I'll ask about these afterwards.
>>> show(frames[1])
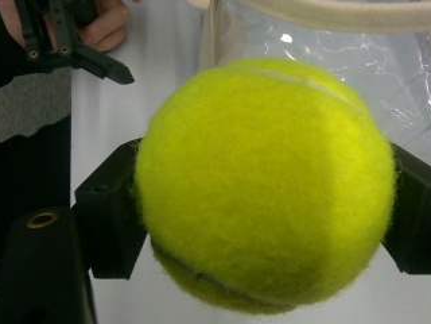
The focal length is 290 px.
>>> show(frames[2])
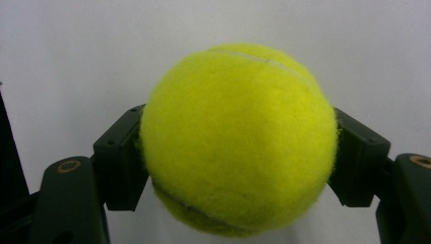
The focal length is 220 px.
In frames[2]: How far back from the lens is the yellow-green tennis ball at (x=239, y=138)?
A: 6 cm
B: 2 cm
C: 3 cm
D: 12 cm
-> A
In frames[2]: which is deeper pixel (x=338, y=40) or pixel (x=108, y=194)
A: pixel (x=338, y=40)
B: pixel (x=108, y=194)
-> A
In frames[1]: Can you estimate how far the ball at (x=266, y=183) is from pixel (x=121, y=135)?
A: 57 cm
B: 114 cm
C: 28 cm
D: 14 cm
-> C
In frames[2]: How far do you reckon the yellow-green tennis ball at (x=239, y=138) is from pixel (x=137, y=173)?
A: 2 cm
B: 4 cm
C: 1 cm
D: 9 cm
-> B
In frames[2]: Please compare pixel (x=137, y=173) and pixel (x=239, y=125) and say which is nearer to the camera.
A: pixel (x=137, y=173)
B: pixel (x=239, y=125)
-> B
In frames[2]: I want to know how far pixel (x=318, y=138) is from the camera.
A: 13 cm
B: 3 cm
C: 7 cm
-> C
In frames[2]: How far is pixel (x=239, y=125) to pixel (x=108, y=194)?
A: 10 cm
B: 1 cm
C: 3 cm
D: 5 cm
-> D
